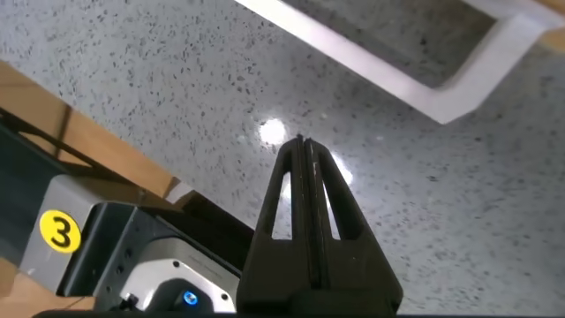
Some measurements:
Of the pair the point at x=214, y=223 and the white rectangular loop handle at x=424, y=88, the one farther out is the point at x=214, y=223.
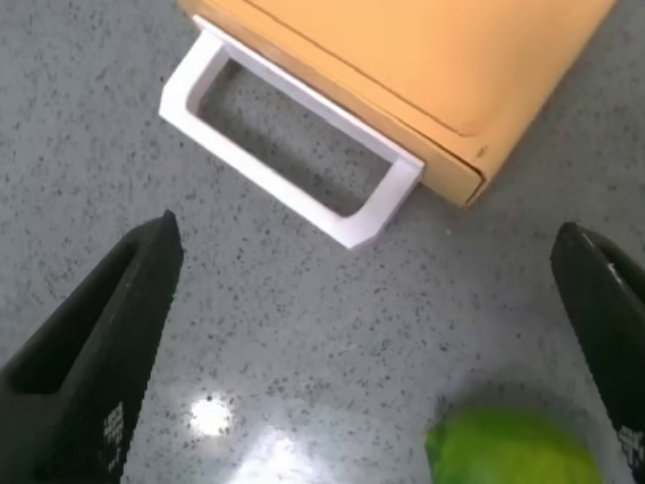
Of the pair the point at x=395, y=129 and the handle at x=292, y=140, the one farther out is the handle at x=292, y=140.
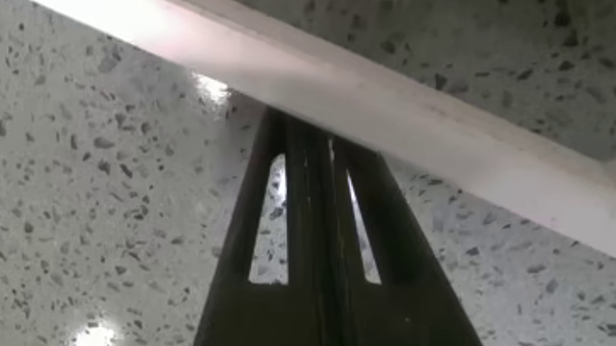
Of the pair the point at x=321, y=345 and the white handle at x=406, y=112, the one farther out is the white handle at x=406, y=112.
